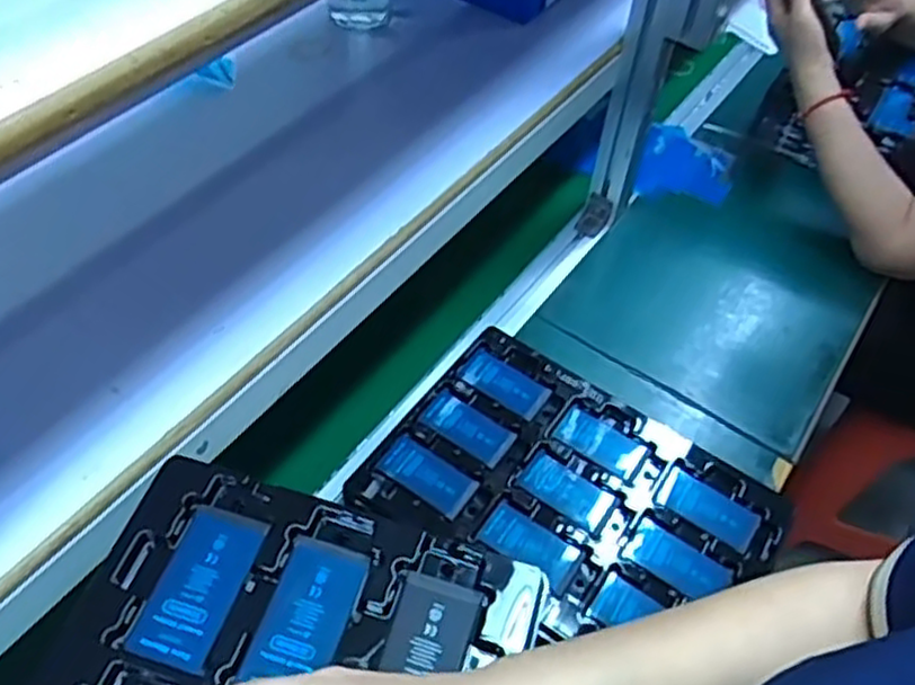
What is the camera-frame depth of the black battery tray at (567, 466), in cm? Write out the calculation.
Opposite edges: (440, 378), (764, 573)
Real span across the view ≈ 33.5 cm
Span in pixels = √((764 - 440)² + (573 - 378)²) = 378 px
Focal length ≈ 790 px
Distance from the camera = focal length · real span / span in pixels = 790 · 33.5 / 378 = 70.0 cm
